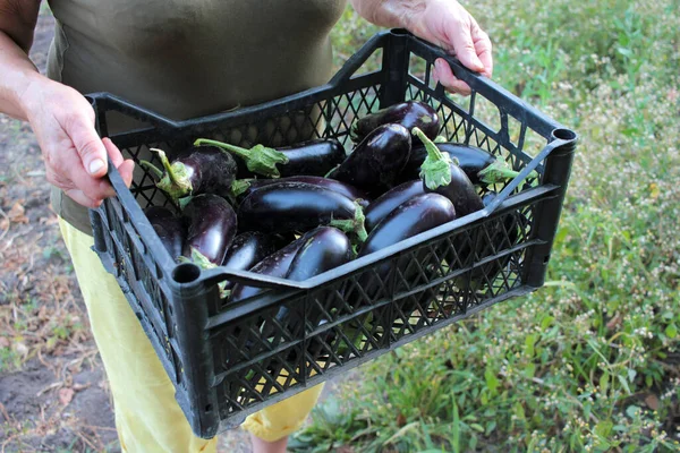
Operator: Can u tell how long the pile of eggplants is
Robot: 0.41 metres.
